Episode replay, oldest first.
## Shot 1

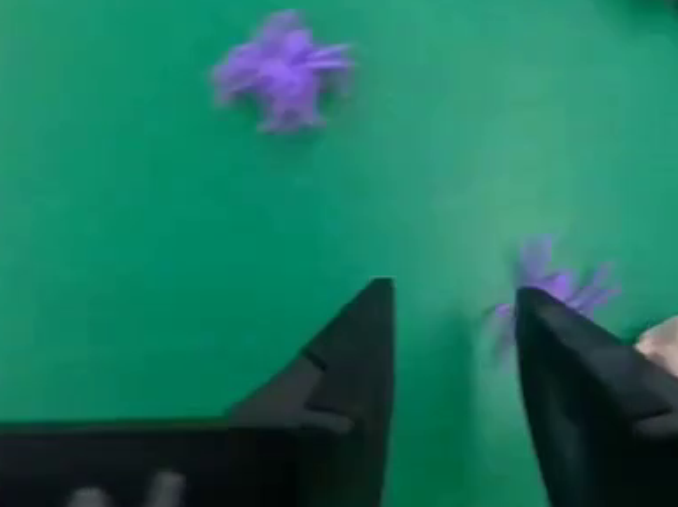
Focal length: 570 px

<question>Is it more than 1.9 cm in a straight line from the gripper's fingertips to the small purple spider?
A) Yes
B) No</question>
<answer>A) Yes</answer>
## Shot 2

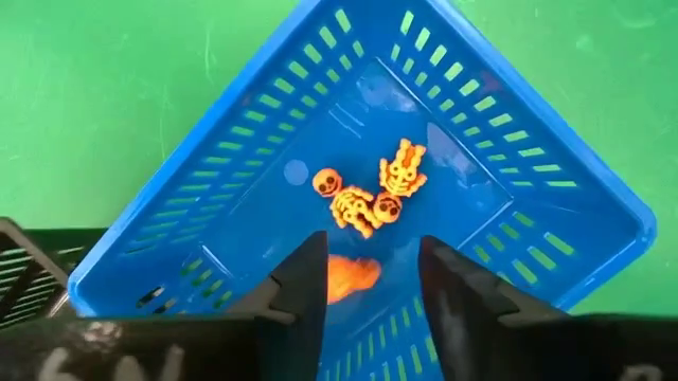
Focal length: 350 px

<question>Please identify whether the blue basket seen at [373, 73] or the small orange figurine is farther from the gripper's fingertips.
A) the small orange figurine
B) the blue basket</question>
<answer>B) the blue basket</answer>
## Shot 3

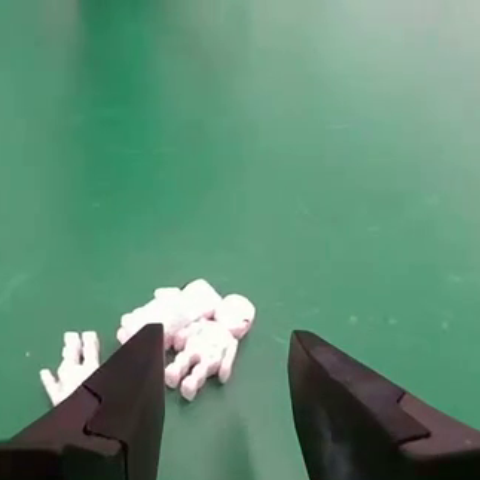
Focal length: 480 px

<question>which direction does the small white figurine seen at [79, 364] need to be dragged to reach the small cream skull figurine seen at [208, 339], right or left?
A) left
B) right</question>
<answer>B) right</answer>
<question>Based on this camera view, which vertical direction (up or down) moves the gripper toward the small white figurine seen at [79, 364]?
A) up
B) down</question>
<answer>B) down</answer>
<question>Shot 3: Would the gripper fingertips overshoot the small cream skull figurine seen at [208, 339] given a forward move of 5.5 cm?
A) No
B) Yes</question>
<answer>B) Yes</answer>
